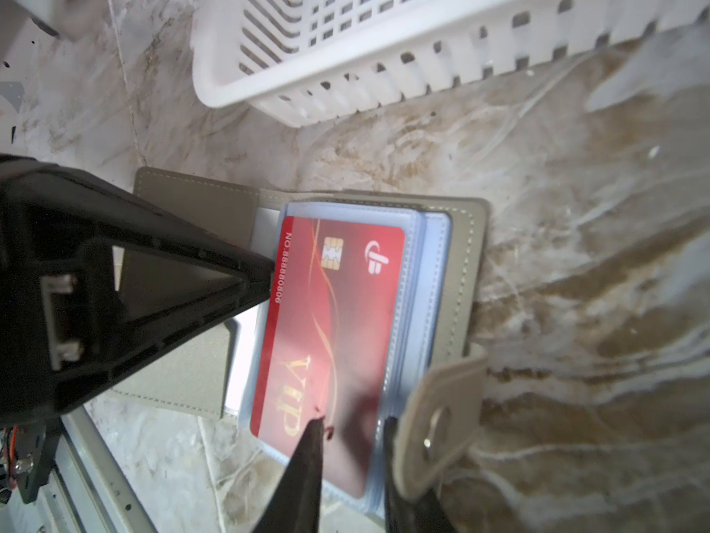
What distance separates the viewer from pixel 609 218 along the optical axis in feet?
0.270

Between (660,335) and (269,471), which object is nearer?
(660,335)

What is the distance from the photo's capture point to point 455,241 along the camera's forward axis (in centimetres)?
10.0

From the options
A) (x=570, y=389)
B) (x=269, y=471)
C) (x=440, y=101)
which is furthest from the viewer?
(x=269, y=471)

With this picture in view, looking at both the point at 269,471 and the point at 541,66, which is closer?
the point at 541,66

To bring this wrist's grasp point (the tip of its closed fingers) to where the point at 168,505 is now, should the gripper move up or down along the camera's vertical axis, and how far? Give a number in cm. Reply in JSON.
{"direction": "down", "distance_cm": 7.3}

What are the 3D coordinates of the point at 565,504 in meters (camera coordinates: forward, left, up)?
(0.082, -0.057, -0.060)

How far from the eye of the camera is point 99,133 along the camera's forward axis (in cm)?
25.4

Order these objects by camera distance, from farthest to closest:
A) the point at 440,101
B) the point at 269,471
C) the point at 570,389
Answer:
the point at 269,471 > the point at 440,101 > the point at 570,389

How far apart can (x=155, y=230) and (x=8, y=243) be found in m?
0.030

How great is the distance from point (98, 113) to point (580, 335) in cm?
36.7

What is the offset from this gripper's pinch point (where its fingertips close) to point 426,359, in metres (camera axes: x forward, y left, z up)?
(0.002, -0.023, 0.022)

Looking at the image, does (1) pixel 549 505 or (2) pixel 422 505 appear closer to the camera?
(2) pixel 422 505

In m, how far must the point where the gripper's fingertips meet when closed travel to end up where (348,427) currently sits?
0.008

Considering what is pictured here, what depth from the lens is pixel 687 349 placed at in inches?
2.87

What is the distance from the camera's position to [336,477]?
0.104m

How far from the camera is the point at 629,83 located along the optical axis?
8.2 centimetres

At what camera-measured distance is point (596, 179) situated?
84 mm

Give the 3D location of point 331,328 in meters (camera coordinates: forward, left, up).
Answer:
(0.110, 0.009, -0.021)

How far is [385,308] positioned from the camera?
3.98 inches

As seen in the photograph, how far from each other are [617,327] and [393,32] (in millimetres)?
92

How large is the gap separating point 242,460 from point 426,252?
12.5 cm

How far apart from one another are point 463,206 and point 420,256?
0.070ft

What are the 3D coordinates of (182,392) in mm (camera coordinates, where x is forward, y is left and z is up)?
(141, 82, -56)

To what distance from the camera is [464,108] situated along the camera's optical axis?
10.4 centimetres

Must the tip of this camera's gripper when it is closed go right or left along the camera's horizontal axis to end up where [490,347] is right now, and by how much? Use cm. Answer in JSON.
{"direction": "right", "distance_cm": 4.2}

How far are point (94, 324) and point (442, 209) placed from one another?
4.47 inches
